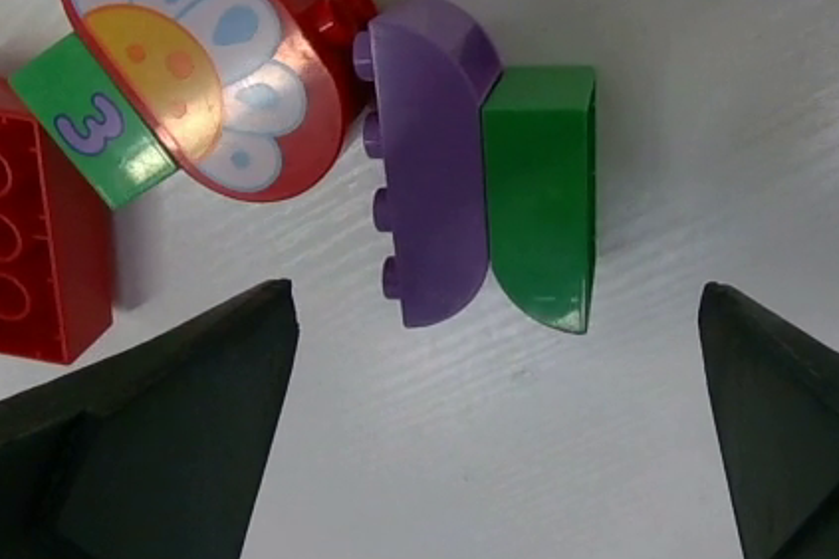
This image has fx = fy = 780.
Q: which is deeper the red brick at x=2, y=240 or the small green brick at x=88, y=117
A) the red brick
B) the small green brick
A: A
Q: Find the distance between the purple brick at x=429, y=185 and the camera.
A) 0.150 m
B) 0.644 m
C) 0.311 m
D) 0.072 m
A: A
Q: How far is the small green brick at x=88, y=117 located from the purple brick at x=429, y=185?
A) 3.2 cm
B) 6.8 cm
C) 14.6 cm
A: B
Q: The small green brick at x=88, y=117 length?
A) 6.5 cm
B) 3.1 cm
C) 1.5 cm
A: B
